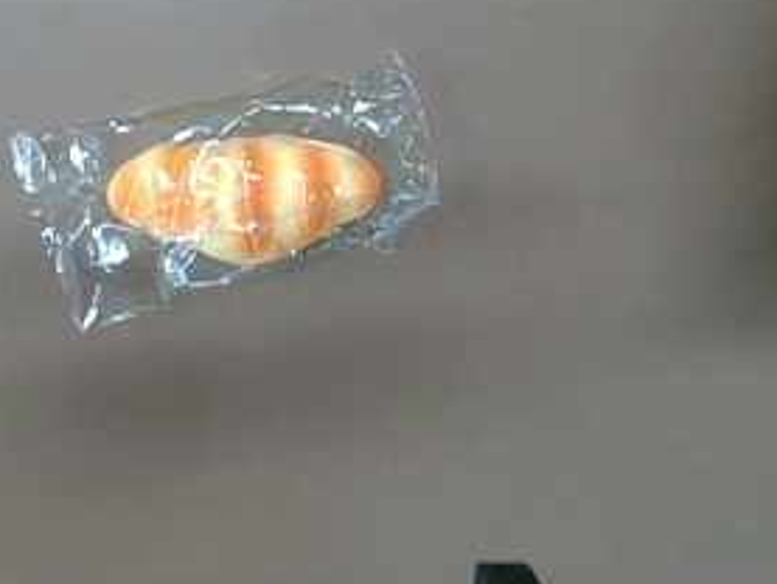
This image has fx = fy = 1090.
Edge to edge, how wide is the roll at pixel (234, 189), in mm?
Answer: About 61 millimeters.
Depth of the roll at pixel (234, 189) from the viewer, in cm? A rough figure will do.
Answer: Somewhere near 50 centimeters.
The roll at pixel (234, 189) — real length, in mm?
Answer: Maybe 127 millimeters.
